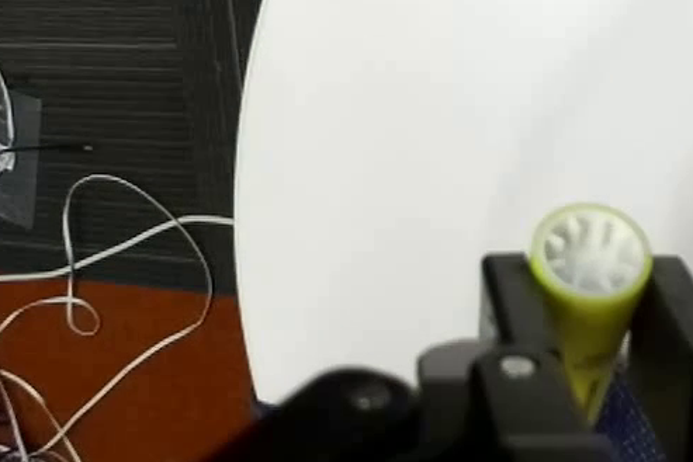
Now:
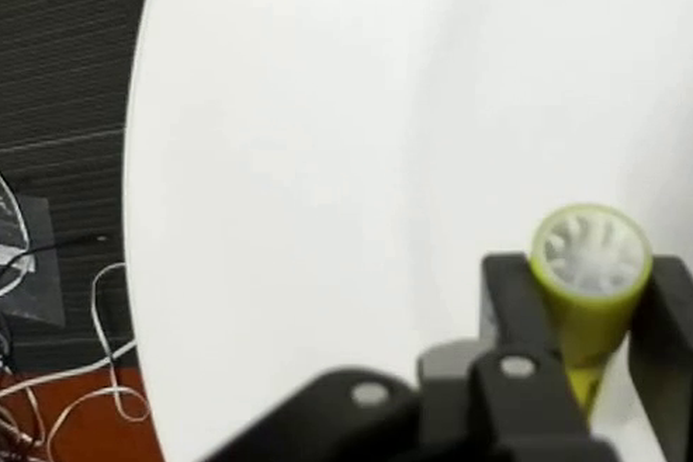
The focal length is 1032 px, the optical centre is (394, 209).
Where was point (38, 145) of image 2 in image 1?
[45, 45]
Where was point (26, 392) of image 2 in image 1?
out of view
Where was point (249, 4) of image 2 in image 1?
out of view
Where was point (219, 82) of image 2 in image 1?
out of view
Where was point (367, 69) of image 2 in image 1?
out of view
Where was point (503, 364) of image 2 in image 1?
on the gripper
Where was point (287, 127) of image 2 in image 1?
out of view
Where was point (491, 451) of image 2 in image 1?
on the gripper
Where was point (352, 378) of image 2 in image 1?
on the gripper
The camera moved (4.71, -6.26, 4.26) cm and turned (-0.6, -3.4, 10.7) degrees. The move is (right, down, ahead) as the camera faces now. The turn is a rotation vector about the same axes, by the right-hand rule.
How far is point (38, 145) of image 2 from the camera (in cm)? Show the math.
Same point in image 1: (45, 45)
Lens distortion: small
Corrected for the turn = (45, 45) rotated by (0.6, 3.4, -10.7) degrees = (86, 98)
Disparity in x = 86 - 38 = 48 px
Pixels from centre = 86 - 394 = -308 px
Depth = (focal length * move right - pixels from centre * move ahead) / disparity = (1032 * 4.71 - (-308) * 4.26) / 48 = (4860.72 - (-1312.08)) / 48 = 6172.8 / 48 = 128.6 cm
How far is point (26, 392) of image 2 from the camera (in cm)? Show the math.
Same point in image 1: out of view, so can't triangulate
Estimated depth ~ 151.1 cm
